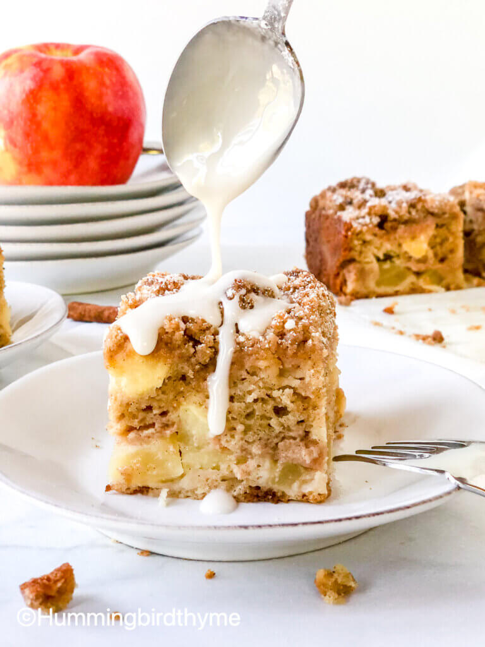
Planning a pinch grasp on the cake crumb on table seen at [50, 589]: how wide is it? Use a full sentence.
The span of the cake crumb on table seen at [50, 589] from edge to edge is 0.5 inches.
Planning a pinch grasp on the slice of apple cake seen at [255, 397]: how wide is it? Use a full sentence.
The span of the slice of apple cake seen at [255, 397] from edge to edge is 2.6 inches.
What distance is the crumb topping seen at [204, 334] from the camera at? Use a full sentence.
Looking through the camera, the crumb topping seen at [204, 334] is about 13.4 inches away.
